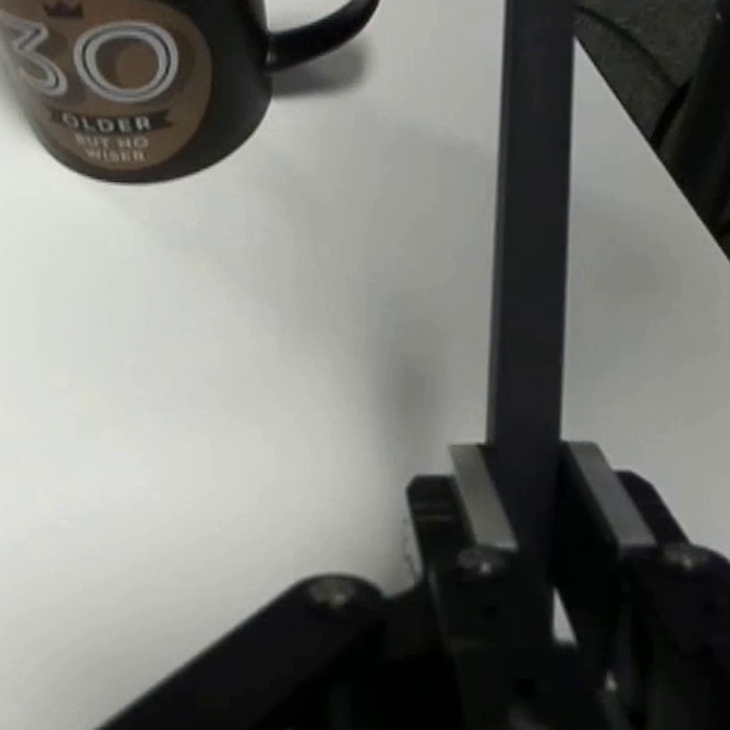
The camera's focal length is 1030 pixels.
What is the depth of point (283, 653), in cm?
11.0
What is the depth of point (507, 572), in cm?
12.4
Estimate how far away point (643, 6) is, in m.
1.460
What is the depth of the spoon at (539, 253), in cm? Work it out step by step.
True span ≈ 1.2 cm
Edges: (494, 251), (567, 255)
Span in the image = √((567 - 494)² + (255 - 251)²) = 73 px
Distance from the camera = focal length × true span / span in the image = 1030 × 1.2 / 73 = 16.9 cm
